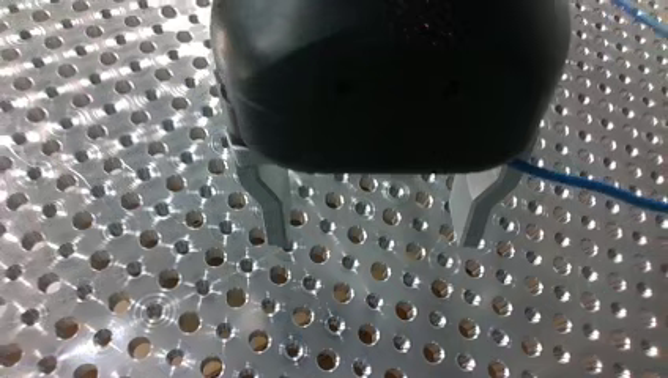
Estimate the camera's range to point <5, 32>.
9.4 in

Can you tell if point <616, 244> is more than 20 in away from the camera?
no

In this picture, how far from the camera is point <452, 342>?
8.1 in

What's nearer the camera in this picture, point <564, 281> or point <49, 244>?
point <49, 244>

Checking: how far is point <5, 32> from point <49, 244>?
4.8 in

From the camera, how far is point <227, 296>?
7.8 in

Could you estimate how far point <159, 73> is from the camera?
9.6 in

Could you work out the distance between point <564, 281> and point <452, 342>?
2.6 in

